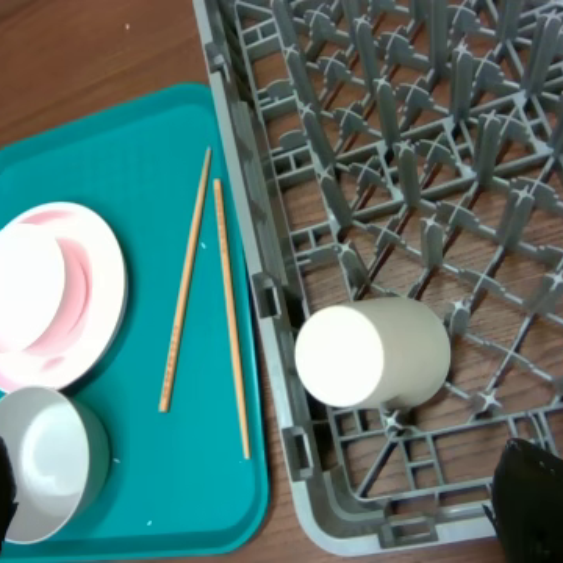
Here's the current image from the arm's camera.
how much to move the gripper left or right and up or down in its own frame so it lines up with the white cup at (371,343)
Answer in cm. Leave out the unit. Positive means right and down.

6.3, 7.3

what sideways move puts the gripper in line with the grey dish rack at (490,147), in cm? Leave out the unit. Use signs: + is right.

15.4

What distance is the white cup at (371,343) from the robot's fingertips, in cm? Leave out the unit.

18.8

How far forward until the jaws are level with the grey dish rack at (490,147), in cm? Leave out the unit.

26.4

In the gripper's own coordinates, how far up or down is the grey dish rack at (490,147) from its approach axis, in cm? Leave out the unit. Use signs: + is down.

-1.3

